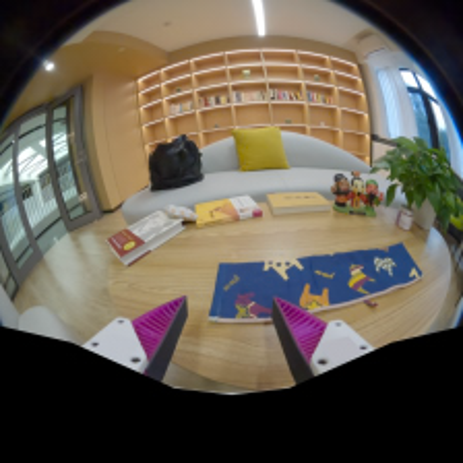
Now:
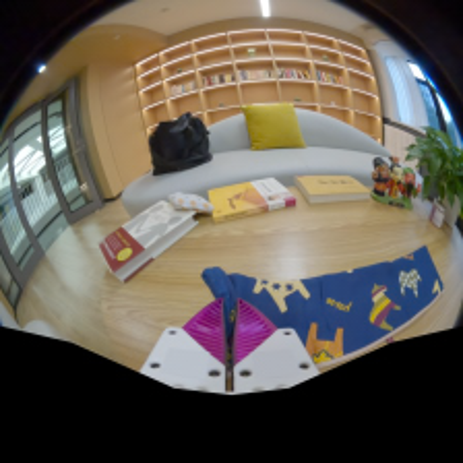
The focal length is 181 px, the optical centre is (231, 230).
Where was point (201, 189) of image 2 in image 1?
[191, 203]
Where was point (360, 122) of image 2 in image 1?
[349, 142]
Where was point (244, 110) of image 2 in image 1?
[234, 134]
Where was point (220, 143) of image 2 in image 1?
[211, 164]
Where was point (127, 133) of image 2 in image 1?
[126, 148]
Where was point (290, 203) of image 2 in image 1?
[257, 214]
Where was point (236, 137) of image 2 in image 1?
[226, 159]
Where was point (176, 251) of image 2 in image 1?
[168, 246]
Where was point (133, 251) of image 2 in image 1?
[136, 243]
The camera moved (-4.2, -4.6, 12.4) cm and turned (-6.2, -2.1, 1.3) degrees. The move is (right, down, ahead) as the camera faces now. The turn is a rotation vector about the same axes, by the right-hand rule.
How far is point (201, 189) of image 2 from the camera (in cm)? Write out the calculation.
In image 1: (191, 203)
Lens distortion: small
With the camera's turn undone = (191, 203) rotated by (6.2, 2.1, -1.3) degrees = (196, 184)
Shift in x = 196 − 201 = -5 px, too small to triangulate
Depth by eye ≈ 78.7 cm
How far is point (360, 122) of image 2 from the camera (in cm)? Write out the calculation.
In image 1: (349, 142)
Lens distortion: too large to triangulate
Depth by eye ≈ 201.1 cm
